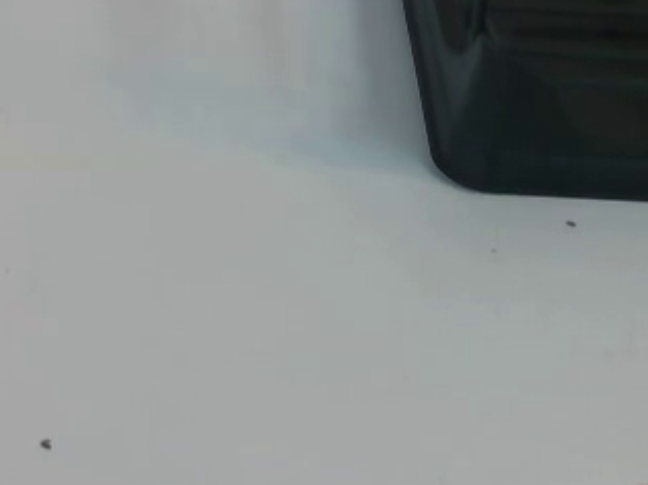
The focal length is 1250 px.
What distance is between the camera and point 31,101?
405mm

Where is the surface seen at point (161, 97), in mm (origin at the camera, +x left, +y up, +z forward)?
(53, 48, 411)

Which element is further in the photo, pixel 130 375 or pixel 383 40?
pixel 383 40

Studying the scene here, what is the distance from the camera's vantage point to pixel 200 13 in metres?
0.455

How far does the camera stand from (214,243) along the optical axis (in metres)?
0.355

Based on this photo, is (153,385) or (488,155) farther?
(488,155)

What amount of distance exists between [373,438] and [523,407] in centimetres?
3.9

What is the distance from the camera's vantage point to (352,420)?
1.005 ft

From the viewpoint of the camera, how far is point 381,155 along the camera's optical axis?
1.291ft

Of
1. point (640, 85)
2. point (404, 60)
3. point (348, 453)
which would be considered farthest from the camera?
point (404, 60)

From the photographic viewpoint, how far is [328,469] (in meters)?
0.294

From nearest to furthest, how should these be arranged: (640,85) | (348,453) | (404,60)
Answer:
(348,453) → (640,85) → (404,60)

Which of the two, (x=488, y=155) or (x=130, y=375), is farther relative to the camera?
(x=488, y=155)

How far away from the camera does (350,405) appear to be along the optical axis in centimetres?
31.0

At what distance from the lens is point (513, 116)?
1.198 feet

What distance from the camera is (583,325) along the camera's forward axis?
1.105 ft

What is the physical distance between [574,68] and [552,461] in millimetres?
125

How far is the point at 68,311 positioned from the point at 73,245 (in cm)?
2.7

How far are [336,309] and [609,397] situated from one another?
0.074 meters

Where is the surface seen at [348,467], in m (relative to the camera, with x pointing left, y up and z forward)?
(-0.006, -0.054, 0.295)

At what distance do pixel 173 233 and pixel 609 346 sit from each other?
0.407 ft

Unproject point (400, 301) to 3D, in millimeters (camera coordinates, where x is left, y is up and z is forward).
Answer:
(-21, -16, 341)

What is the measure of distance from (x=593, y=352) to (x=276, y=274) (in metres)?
0.087
